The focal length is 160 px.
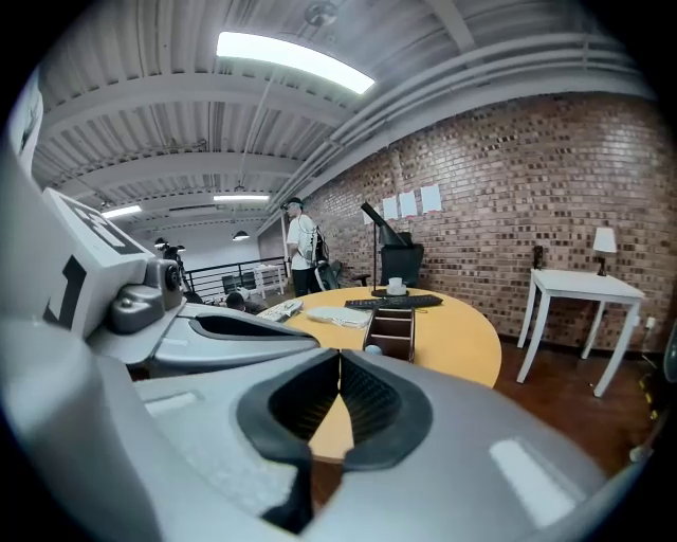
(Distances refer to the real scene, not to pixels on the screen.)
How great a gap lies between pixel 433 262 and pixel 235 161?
353.6 centimetres

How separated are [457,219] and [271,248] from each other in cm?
473.8

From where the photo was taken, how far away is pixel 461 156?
1.204 metres

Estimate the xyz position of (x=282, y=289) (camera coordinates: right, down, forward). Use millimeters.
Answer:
(-1532, 549, 4106)

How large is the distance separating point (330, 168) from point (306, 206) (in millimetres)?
1213

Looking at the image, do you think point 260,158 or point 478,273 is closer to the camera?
point 478,273

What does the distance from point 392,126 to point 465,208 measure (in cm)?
148.1

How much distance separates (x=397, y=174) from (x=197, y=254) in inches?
229.45

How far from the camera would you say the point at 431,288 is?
176.7 cm

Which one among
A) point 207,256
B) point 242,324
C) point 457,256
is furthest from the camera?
point 207,256

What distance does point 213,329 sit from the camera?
9.7cm

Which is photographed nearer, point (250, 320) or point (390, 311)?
point (250, 320)

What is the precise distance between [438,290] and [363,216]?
5.028 ft

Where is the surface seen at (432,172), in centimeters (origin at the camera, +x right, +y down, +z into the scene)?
(103.5, -109.6, 149.8)

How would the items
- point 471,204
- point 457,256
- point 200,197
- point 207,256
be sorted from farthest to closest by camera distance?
point 207,256 → point 200,197 → point 457,256 → point 471,204

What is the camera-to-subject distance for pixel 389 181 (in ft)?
6.400

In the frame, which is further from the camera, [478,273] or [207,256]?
[207,256]

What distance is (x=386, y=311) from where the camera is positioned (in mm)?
411

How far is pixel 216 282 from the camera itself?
4.420m

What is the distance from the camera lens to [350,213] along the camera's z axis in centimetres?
264.1

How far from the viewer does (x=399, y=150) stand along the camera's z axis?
5.702 ft

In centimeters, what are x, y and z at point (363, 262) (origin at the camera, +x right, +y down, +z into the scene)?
(37.8, -11.5, 260.1)

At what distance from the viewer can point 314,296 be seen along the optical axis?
1007 millimetres
